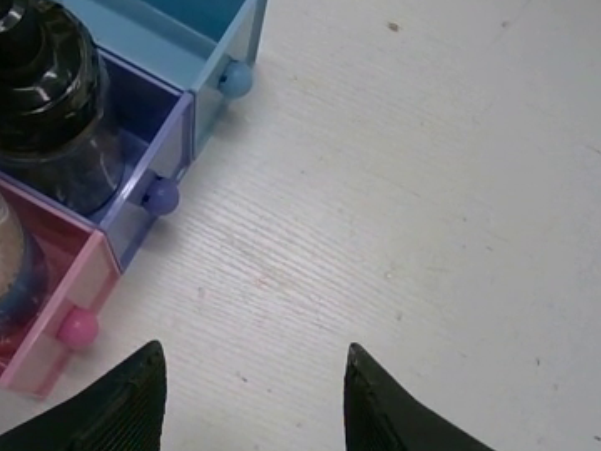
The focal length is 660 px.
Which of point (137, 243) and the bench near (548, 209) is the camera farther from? The bench near (548, 209).
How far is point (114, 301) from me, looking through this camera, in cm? About 33.7 cm.
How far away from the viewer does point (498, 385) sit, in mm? About 355 mm.
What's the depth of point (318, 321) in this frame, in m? About 0.350 m.
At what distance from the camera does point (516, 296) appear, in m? About 0.373 m.
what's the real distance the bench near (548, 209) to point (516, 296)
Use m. About 0.059 m.
